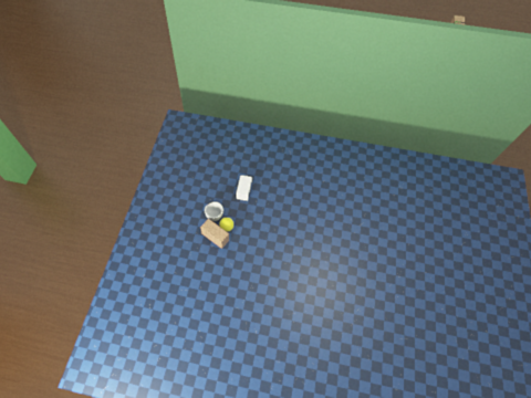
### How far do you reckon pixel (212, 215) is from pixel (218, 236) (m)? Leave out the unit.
0.10

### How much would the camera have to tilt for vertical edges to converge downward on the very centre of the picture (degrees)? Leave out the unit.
29

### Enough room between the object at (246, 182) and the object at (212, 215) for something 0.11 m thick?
no

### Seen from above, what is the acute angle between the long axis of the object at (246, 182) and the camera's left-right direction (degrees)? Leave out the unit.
80

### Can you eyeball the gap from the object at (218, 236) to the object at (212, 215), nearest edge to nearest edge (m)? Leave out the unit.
0.01

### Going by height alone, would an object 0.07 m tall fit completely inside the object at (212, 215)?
no

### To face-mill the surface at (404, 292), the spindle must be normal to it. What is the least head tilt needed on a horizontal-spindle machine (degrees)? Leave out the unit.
90

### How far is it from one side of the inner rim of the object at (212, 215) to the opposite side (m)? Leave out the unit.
0.05

